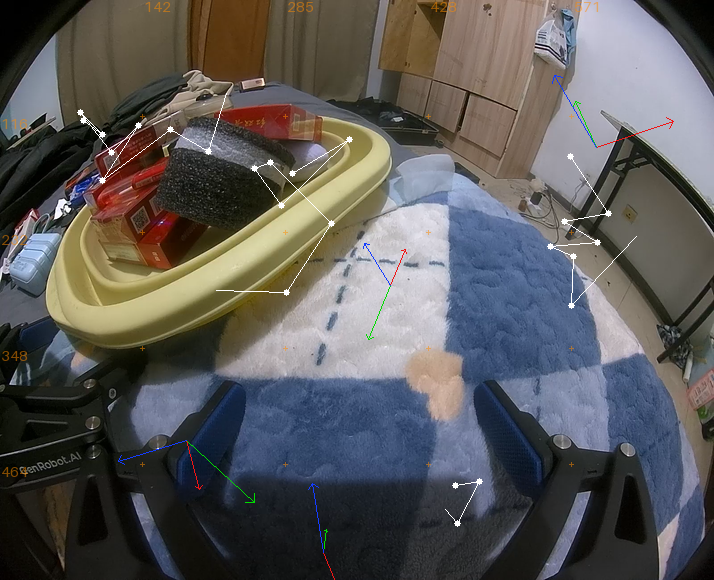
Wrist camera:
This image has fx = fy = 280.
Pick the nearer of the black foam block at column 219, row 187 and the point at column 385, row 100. Looks like the black foam block at column 219, row 187.
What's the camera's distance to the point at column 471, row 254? About 6.5 inches.
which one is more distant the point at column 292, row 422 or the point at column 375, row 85 The point at column 375, row 85 sits farther back.
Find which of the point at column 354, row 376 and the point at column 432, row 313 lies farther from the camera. Probably the point at column 432, row 313.
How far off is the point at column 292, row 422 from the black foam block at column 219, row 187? Straight line: 4.3 inches.
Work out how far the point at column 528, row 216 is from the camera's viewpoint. 43.7 inches.
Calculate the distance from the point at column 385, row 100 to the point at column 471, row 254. 85.0 inches
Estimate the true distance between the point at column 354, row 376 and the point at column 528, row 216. Estimated: 53.7 inches.
